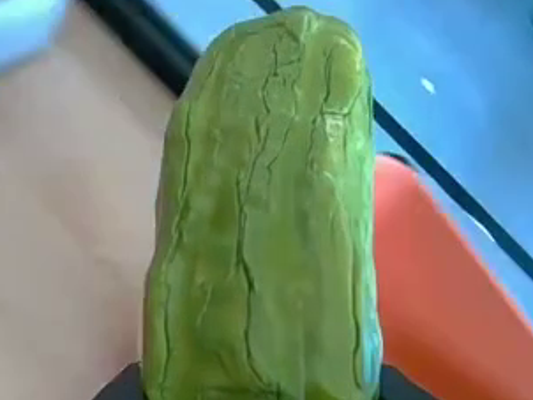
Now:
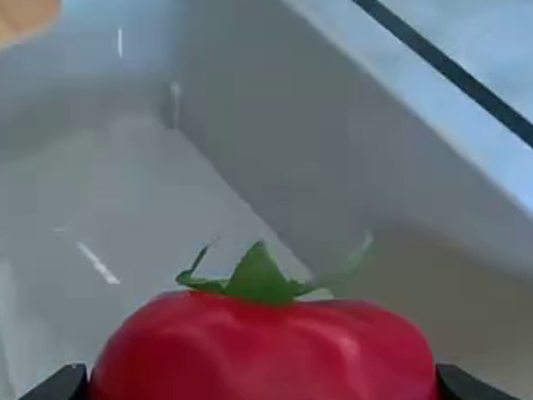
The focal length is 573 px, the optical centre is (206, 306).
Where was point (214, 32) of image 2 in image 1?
out of view
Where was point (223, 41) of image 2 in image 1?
out of view
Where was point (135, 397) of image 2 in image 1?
moved
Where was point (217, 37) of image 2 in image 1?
out of view
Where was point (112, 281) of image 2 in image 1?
out of view
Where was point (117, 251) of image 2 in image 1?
out of view
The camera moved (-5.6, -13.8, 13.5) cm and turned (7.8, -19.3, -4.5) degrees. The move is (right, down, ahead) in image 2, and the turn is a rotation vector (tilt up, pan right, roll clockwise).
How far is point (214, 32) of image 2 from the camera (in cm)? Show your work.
Same point in image 1: out of view, so can't triangulate
Depth by eye ≈ 18.3 cm
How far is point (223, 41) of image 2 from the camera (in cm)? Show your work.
Same point in image 1: out of view, so can't triangulate
Depth by eye ≈ 18.2 cm
